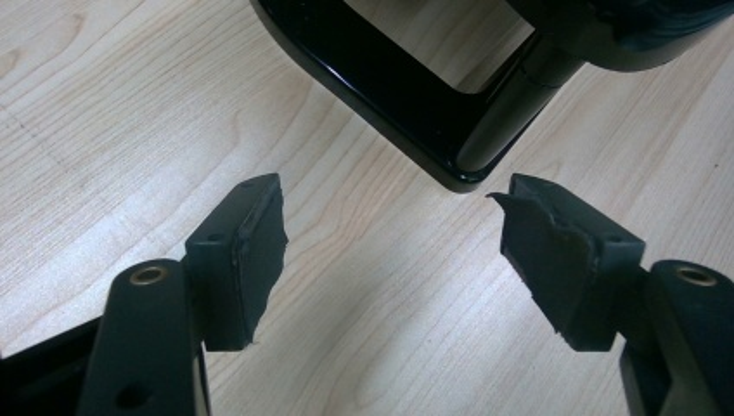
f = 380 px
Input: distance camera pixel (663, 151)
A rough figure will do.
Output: about 8 in
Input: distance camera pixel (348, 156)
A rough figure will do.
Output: about 7 in
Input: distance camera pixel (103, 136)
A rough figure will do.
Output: about 7 in
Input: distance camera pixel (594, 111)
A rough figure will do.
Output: about 8 in
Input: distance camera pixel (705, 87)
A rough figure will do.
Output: about 9 in
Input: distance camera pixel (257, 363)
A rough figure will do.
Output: about 6 in
